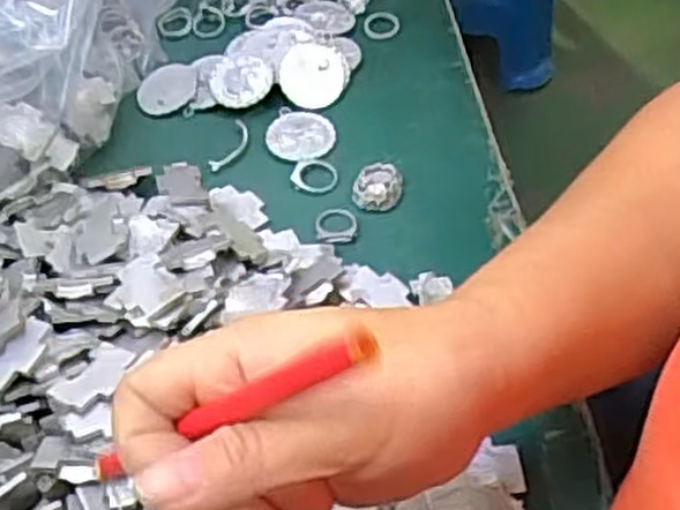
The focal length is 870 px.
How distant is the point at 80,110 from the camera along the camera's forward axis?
46.0 cm

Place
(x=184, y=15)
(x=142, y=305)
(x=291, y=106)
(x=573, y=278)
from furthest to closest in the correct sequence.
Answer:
(x=184, y=15), (x=291, y=106), (x=142, y=305), (x=573, y=278)

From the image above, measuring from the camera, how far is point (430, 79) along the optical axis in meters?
0.499

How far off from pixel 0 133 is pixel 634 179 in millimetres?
297

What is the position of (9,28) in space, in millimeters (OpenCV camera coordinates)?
(-146, -100, 373)

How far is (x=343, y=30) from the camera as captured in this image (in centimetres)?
52.3

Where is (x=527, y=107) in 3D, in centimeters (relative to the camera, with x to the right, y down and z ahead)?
(31.3, -24.7, 146.0)

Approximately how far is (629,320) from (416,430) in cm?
10.3

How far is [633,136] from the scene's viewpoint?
0.337 m

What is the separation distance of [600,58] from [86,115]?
3.880 feet

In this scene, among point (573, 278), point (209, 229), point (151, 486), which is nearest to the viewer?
point (151, 486)

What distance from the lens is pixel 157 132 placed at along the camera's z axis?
48.6 cm

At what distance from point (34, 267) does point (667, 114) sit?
0.935 ft

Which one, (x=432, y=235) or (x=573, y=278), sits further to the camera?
(x=432, y=235)

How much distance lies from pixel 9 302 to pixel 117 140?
138mm

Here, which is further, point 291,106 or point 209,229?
point 291,106

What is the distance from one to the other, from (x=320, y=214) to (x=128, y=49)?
17.2cm

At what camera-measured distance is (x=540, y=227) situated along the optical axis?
0.307 m

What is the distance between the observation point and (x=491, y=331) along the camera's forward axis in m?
0.258

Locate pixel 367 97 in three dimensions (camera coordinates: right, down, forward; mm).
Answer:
(16, -90, 494)

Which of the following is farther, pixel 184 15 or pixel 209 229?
pixel 184 15

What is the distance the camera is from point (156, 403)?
245 mm

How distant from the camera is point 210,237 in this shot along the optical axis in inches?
16.40
